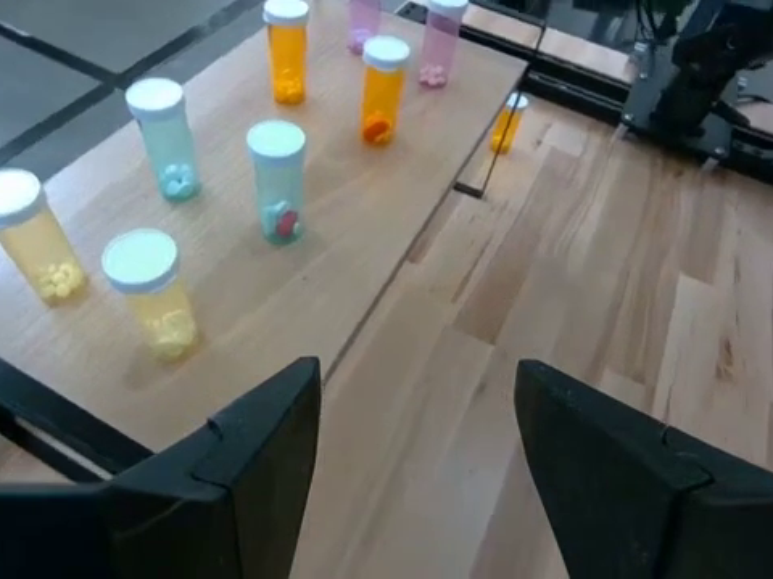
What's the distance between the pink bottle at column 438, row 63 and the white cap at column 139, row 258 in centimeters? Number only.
27.3

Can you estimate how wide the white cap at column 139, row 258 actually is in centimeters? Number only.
2.7

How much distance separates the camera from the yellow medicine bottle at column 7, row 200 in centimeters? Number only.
20.0

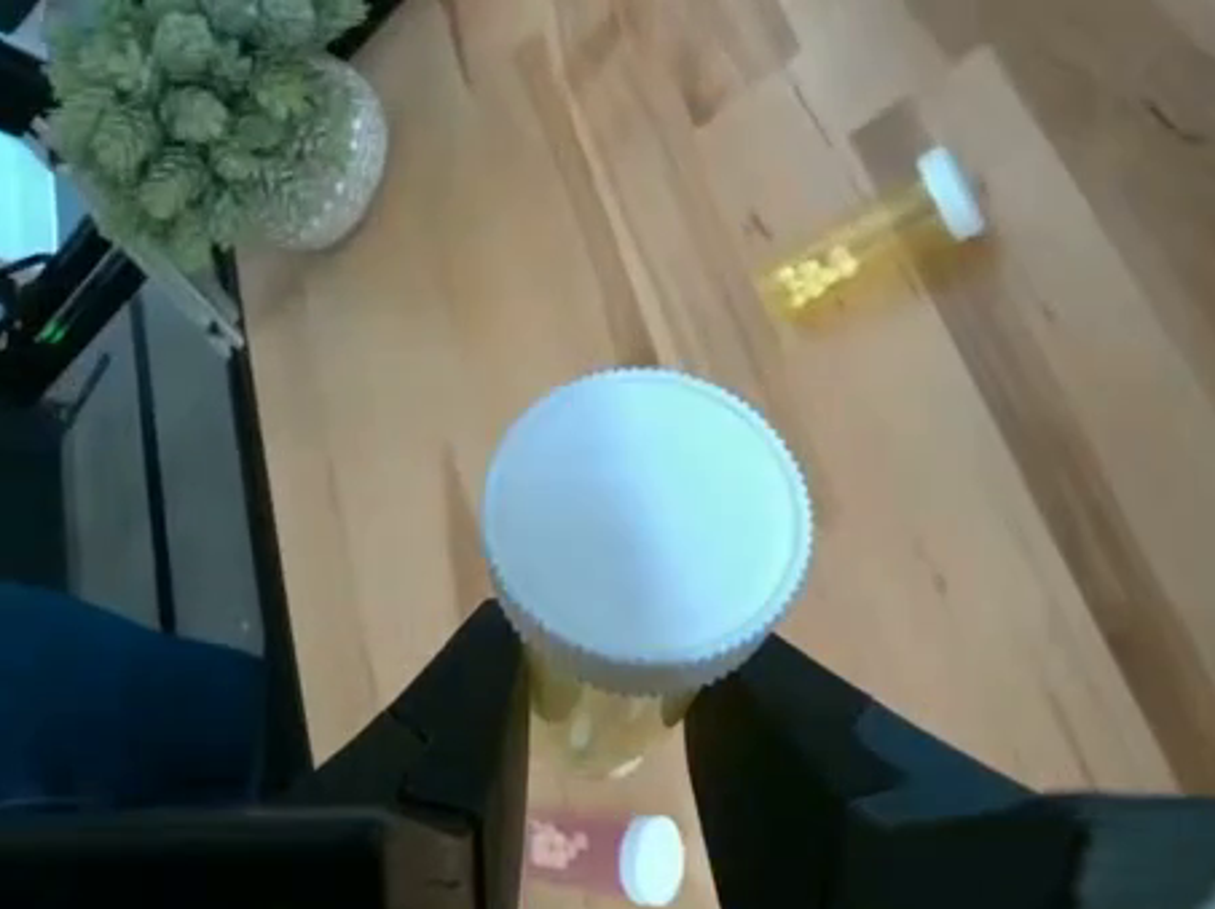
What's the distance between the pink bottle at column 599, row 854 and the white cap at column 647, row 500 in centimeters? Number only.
25.9

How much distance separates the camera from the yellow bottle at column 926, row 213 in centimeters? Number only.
24.9

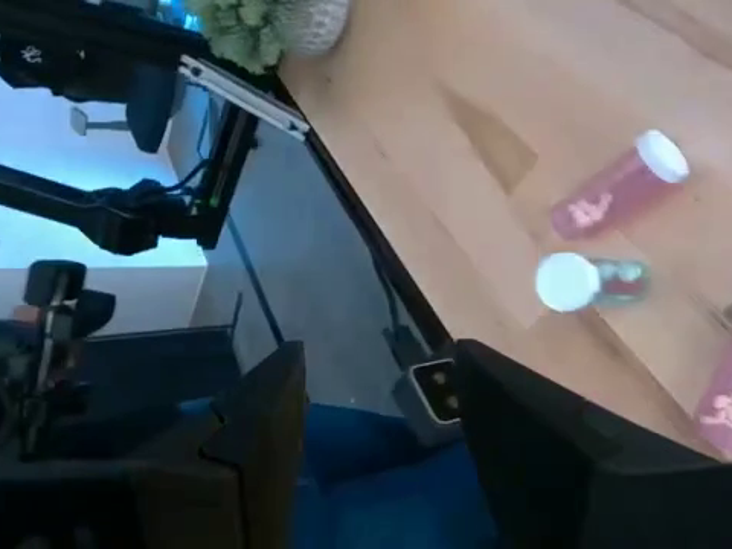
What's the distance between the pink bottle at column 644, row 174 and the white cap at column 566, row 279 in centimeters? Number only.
7.7

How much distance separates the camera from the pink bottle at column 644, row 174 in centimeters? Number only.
24.5

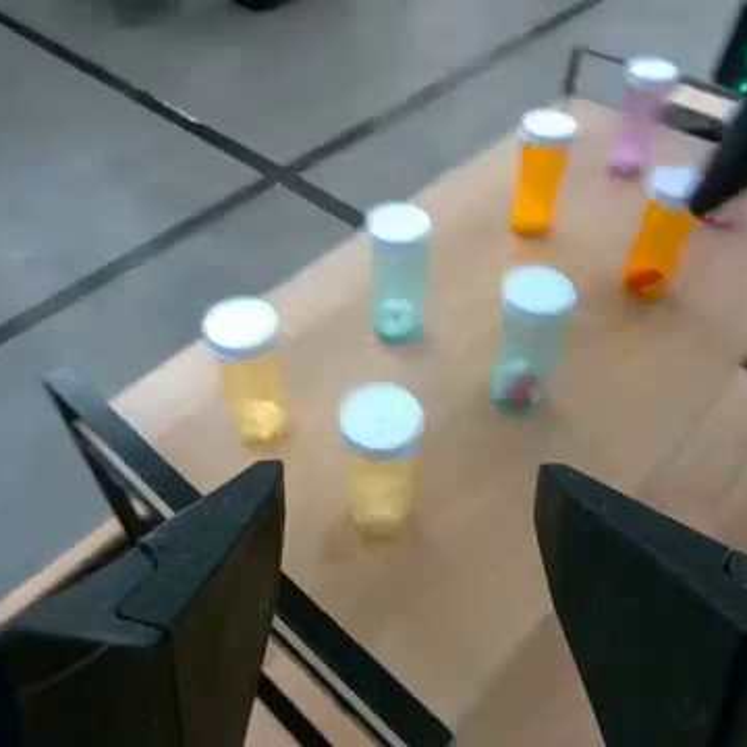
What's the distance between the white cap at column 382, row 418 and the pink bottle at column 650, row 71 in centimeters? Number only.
28.9

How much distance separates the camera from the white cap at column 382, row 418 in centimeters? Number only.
21.2

